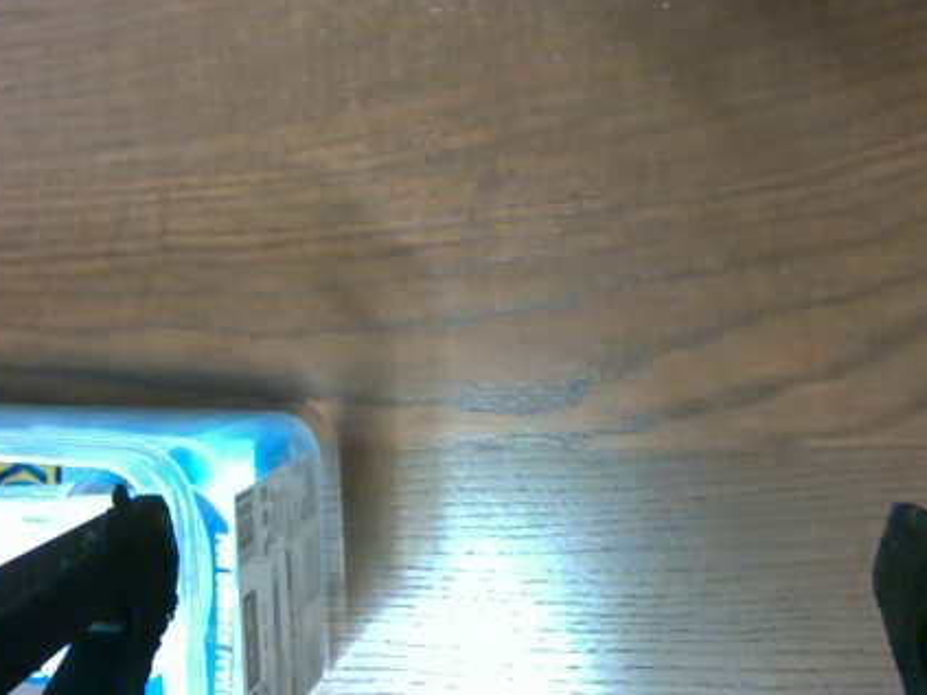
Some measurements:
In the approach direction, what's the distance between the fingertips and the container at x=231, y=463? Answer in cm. 10.6 cm ahead.
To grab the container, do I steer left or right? Should be left.
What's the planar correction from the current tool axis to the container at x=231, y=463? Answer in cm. Move 9.1 cm left and 6.7 cm down.
